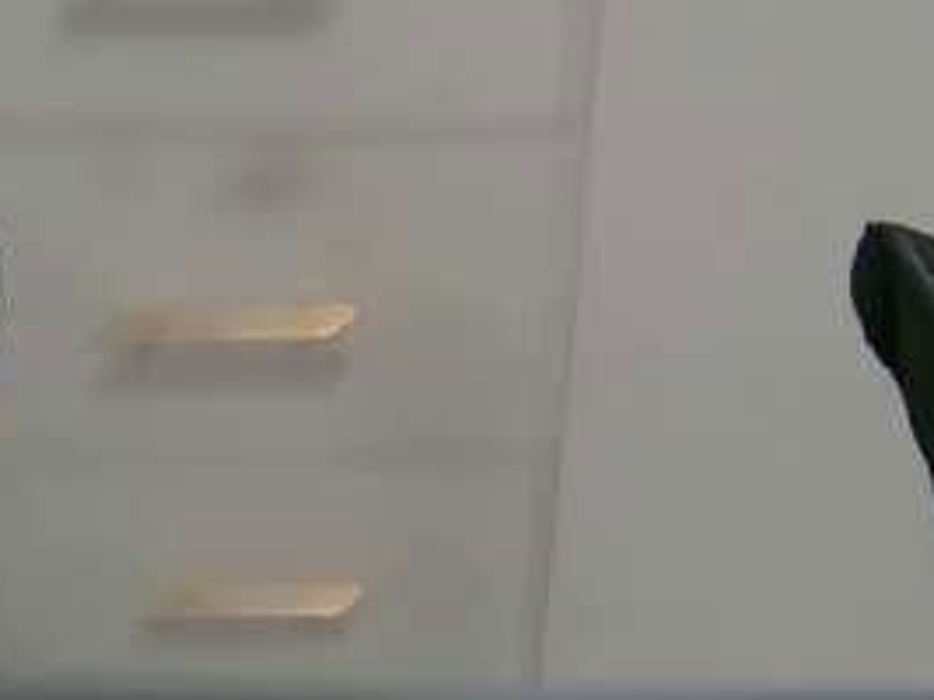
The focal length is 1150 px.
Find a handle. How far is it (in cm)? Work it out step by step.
Position in the image: (201, 600)
Opposite edges: (159, 602), (358, 602)
Span in the image = 358 − 159 = 199 px
Real span ≈ 14.3 cm
Depth = focal length × real span ÷ span in the image = 1150 × 14.3 ÷ 199 = 82.6 cm
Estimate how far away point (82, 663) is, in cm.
86.5
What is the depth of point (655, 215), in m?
0.660
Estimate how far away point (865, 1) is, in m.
0.597
